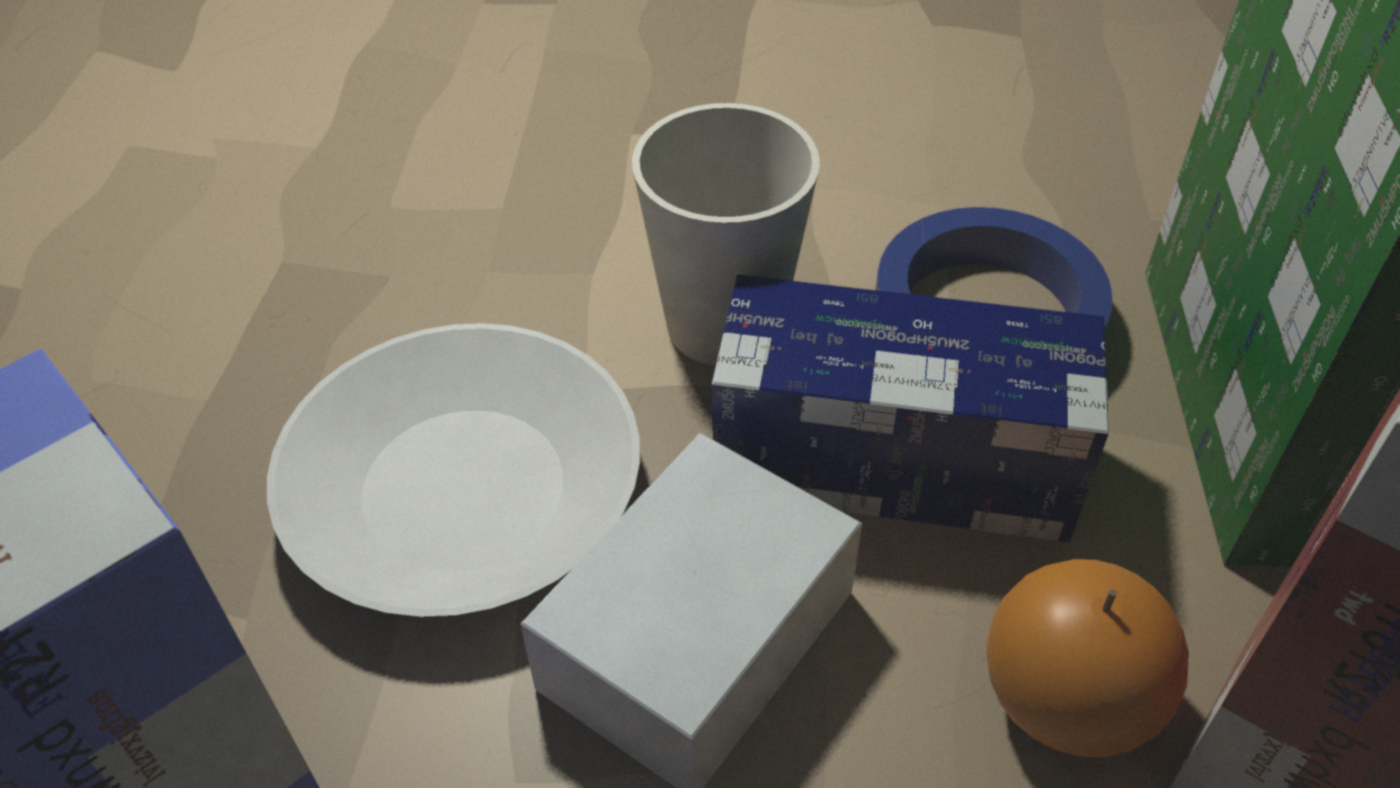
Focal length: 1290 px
The depth at the cup seen at (721, 182) is 0.564 m.
The distance from the camera to the box seen at (916, 403) is 0.464 m.
The depth gap between point (1070, 507) and the farther point (357, 6) is 0.273 m.
Looking through the camera, the plate seen at (453, 469) is about 0.528 m away.
